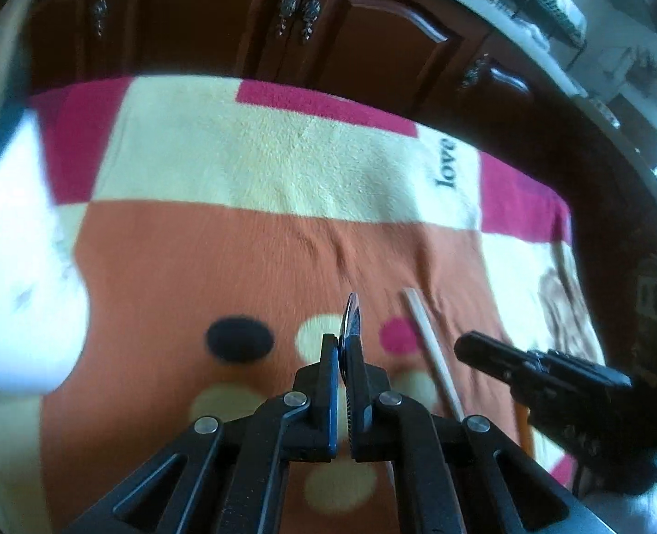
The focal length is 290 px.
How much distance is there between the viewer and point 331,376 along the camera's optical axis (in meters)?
0.089

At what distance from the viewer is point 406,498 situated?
0.149 ft

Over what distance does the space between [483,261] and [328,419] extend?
23.4 cm

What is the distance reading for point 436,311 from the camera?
196mm

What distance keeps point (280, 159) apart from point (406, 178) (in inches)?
4.25

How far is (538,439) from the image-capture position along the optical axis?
0.525ft

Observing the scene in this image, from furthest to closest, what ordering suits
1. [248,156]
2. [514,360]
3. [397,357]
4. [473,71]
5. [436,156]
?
[473,71] → [436,156] → [248,156] → [397,357] → [514,360]

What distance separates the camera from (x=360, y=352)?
103mm

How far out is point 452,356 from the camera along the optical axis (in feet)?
0.591

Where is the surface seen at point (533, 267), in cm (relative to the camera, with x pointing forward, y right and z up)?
(28.1, 24.9, 0.2)

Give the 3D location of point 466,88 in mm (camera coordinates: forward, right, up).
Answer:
(543, 336, 448)

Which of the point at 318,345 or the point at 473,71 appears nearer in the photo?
the point at 318,345

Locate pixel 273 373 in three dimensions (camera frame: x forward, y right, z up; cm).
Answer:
(14.0, -2.9, -5.5)

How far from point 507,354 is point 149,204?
0.778 feet

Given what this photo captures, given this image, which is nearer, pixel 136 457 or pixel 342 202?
pixel 136 457

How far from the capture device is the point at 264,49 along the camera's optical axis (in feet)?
1.441

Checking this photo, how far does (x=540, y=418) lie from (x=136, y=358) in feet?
0.644

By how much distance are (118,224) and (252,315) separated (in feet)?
0.362

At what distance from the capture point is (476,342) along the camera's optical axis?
14.5 cm

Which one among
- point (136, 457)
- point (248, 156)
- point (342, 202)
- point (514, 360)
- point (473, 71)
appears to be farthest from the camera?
point (473, 71)

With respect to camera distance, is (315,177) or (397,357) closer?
(397,357)

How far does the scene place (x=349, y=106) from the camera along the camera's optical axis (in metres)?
0.214
